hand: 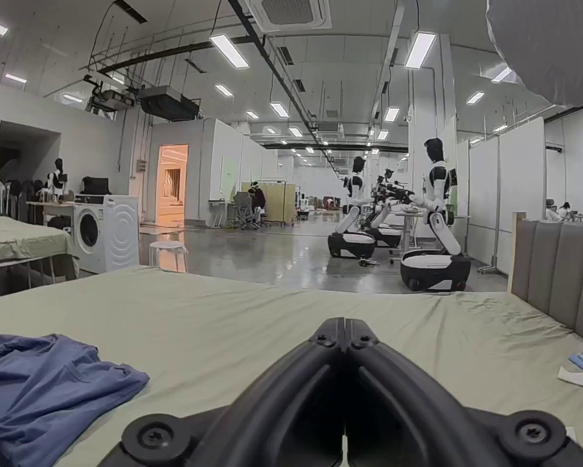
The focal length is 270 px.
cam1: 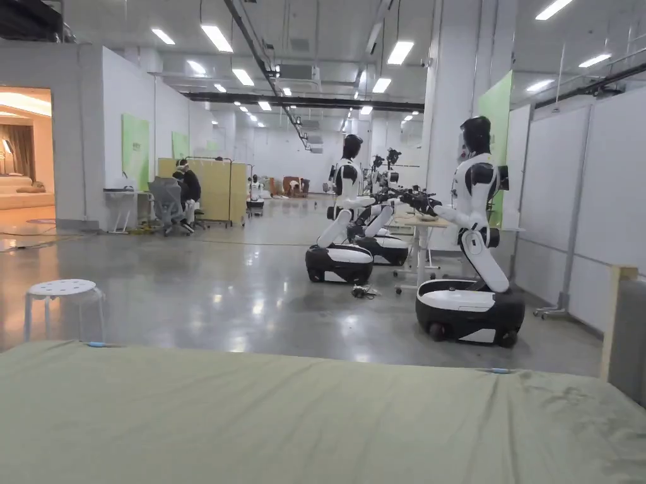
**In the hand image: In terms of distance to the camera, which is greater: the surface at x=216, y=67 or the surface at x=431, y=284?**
surface at x=216, y=67

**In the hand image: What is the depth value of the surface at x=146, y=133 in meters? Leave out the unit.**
7.24

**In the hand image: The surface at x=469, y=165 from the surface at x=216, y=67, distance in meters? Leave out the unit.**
7.00

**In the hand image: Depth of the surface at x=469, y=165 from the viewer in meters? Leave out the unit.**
3.68

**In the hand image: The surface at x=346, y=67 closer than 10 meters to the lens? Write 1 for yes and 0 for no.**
1

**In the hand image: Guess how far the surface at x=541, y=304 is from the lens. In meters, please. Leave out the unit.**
0.70

